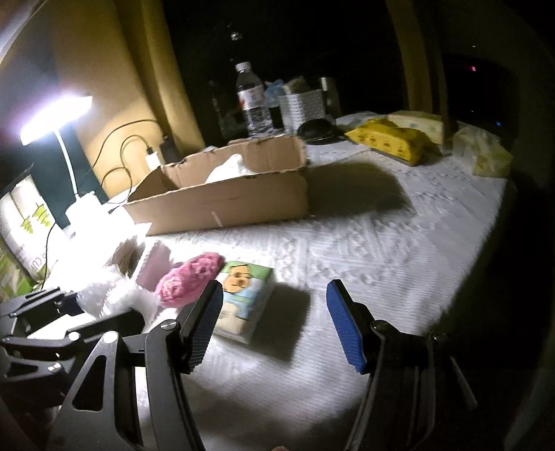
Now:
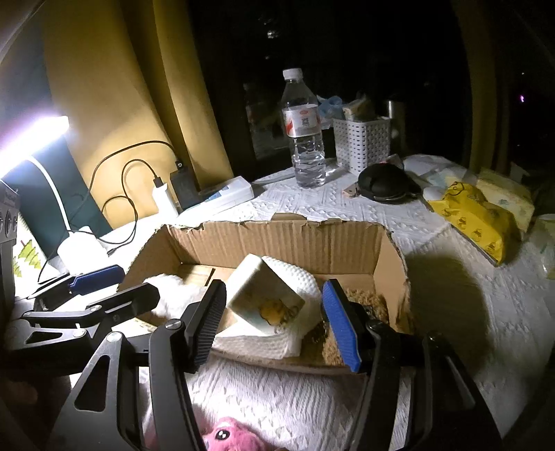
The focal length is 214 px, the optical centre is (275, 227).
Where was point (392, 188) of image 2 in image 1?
[319, 130]
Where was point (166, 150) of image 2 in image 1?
[155, 128]
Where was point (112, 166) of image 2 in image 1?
[114, 140]
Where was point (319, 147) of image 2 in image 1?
[267, 117]
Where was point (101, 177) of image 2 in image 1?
[105, 151]
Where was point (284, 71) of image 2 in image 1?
[237, 65]
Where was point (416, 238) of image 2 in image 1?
[338, 157]
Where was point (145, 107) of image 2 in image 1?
[139, 96]
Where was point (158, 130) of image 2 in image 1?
[150, 113]
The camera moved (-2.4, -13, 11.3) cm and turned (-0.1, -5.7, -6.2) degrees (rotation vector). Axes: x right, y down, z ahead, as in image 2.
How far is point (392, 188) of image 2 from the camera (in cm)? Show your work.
Same point in image 1: (319, 130)
Lens distortion: too large to triangulate
Estimated depth ≈ 29.6 cm
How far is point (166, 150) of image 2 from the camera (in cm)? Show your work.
Same point in image 1: (155, 128)
Lens distortion: too large to triangulate
Estimated depth ≈ 33.3 cm
